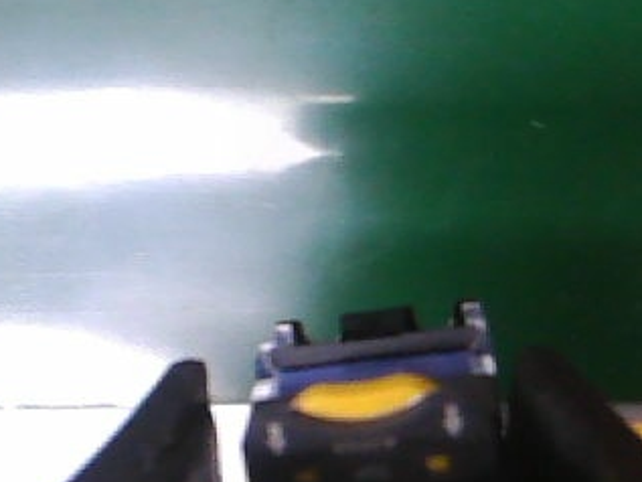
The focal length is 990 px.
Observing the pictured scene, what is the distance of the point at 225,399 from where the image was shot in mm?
247

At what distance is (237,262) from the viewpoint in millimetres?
242

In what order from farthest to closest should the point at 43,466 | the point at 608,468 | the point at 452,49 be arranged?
the point at 43,466, the point at 452,49, the point at 608,468

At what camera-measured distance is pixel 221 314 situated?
0.801ft

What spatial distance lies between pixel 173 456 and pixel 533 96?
16.4cm

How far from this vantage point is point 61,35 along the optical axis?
9.34 inches

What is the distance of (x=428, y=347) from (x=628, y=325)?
13.8 centimetres

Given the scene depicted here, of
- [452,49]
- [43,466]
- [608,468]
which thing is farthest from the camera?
[43,466]

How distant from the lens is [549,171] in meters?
0.236

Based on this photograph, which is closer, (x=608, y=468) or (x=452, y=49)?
(x=608, y=468)

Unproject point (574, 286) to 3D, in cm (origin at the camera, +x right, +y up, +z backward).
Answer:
(6.1, -1.1, -23.9)

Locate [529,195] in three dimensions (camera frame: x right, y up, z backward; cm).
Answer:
(5.0, 1.1, -23.7)

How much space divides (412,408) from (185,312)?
0.149 meters

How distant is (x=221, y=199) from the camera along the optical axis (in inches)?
9.47

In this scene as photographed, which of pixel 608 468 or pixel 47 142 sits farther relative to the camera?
pixel 47 142

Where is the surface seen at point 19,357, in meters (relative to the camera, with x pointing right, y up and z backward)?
(-0.073, -0.028, -0.248)

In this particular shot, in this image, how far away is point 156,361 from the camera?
0.247 m

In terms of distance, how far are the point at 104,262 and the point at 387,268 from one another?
2.69 inches

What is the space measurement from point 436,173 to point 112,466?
0.518ft

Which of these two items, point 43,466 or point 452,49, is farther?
point 43,466

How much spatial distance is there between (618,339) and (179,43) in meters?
0.127

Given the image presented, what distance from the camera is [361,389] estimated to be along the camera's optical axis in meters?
0.105

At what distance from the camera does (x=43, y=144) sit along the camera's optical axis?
24.1 centimetres
